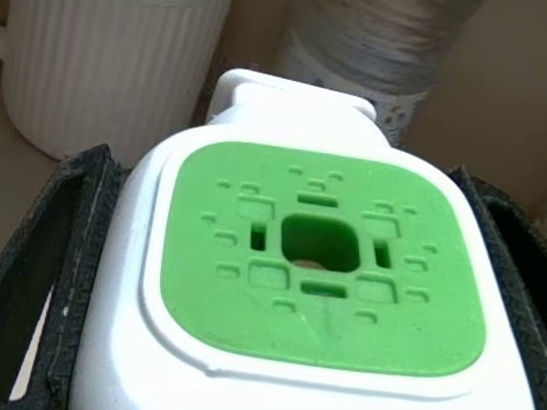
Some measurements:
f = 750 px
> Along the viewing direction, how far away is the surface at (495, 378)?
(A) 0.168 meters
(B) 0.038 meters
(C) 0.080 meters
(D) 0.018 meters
C
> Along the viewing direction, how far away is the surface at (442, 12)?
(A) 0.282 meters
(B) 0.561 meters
A
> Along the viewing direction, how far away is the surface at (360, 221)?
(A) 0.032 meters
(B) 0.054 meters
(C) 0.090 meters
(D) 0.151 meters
C
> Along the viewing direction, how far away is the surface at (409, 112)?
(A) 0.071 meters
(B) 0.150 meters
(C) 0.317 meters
C
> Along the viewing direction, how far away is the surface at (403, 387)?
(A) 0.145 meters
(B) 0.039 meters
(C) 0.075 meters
C
